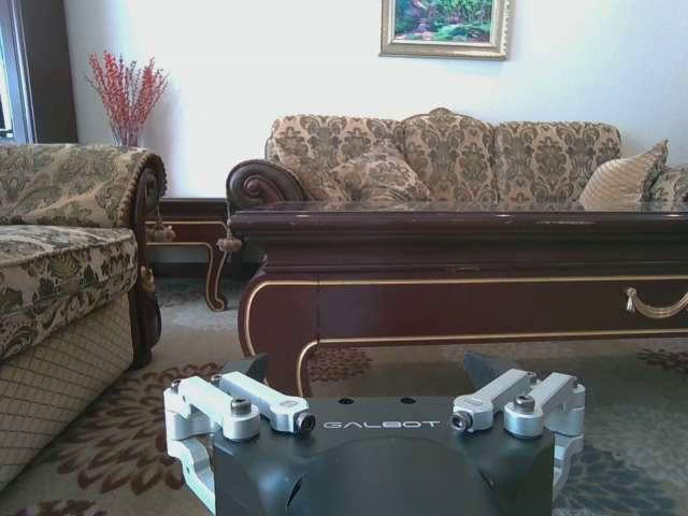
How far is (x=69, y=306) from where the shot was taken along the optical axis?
0.79m

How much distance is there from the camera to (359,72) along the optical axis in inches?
101.18

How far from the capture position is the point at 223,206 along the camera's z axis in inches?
71.12

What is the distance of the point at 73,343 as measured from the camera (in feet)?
2.95

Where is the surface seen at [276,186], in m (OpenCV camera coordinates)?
(-0.284, -0.317, 1.739)

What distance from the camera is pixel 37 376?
77.8 cm

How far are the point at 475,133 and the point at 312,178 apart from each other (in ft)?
3.62

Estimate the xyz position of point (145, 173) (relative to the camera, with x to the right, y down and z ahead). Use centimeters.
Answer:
(-59.1, -26.6, 124.4)

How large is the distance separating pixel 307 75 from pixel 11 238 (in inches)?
83.97

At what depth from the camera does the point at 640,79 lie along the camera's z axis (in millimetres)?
2710

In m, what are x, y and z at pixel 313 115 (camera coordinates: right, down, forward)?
(-0.181, -0.823, 2.350)

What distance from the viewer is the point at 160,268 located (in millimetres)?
2555

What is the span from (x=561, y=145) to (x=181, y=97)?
2.24m

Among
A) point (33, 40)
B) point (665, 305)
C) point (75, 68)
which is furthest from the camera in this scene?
point (75, 68)

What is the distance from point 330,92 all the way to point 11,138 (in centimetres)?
170.5

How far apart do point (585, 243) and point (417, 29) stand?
235.5 centimetres

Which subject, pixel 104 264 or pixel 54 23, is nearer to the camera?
pixel 104 264

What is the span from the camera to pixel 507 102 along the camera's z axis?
2.67 m

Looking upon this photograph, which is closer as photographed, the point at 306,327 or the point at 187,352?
the point at 306,327

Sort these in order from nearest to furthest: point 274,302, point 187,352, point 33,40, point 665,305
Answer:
point 274,302 < point 665,305 < point 187,352 < point 33,40

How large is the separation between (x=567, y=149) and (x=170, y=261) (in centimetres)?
242.7

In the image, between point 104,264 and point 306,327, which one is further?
point 104,264

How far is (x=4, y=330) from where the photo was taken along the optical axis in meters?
0.65
